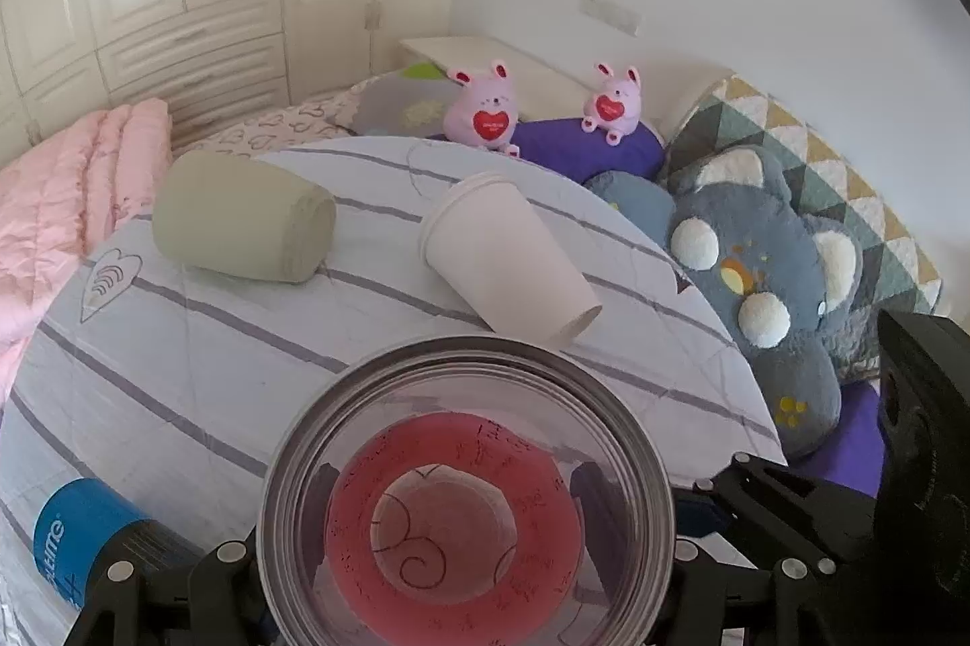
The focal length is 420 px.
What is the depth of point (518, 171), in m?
0.334
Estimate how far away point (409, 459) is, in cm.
8.9
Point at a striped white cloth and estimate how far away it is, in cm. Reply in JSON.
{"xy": [166, 387], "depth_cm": 19.8}
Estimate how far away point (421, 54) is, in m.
1.160
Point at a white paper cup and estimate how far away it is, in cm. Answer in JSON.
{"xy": [483, 238], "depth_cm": 20.4}
